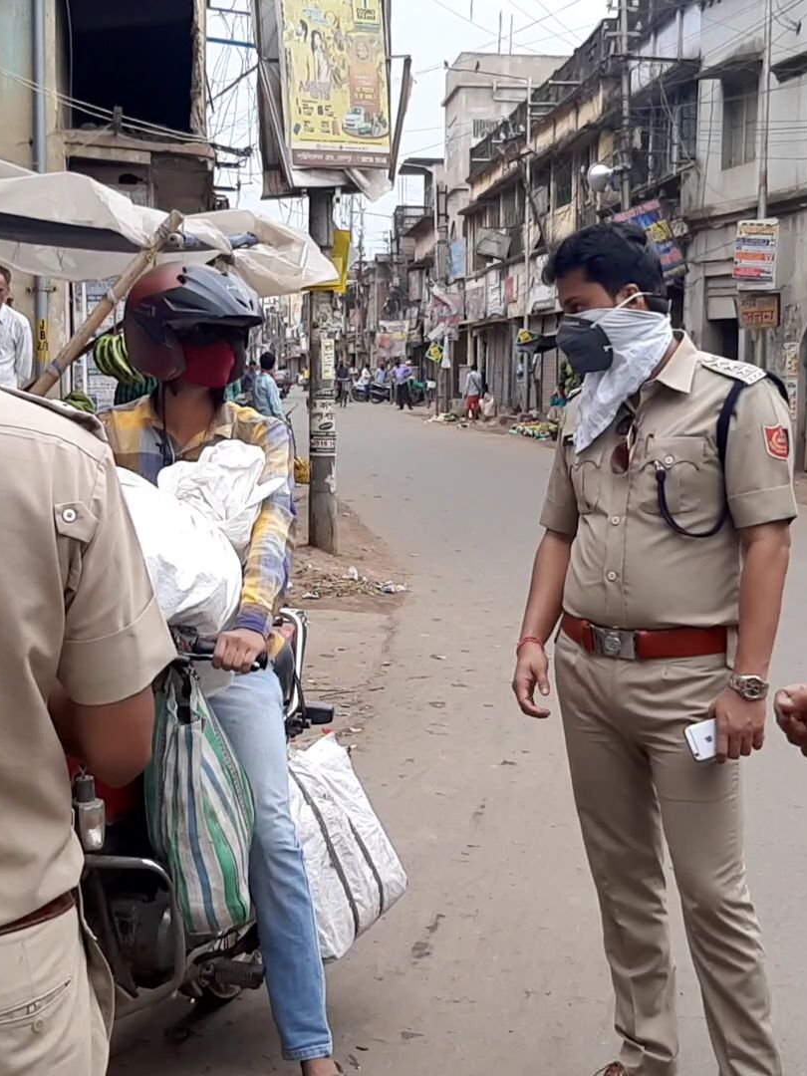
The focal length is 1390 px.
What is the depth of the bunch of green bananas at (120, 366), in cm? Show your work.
Endpoints: (102, 333), (139, 396)
Physical size ~ 38.5 cm
Apparent size = sqrt((139 - 102)**2 + (396 - 333)**2) = 73 px
Distance = focal length * physical size / apparent size = 1390 * 38.5 / 73 = 733.1 cm
